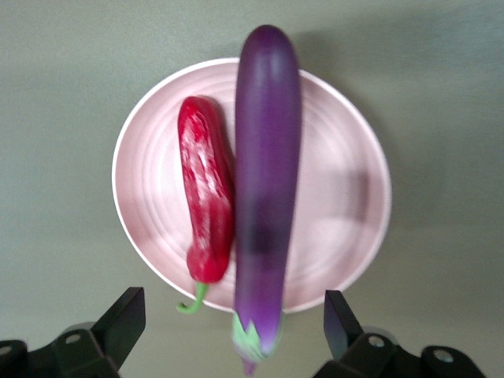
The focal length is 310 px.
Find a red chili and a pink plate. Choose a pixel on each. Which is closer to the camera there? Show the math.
Red chili: pixel (207, 189), depth ≈ 20.3 cm
Pink plate: pixel (338, 197), depth ≈ 22.8 cm
Compare the depths: 20.3 < 22.8
Closer to the camera: red chili
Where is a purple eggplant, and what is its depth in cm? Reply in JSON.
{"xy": [268, 197], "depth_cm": 17.9}
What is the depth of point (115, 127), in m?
0.238
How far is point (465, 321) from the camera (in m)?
0.261
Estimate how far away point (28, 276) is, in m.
0.320
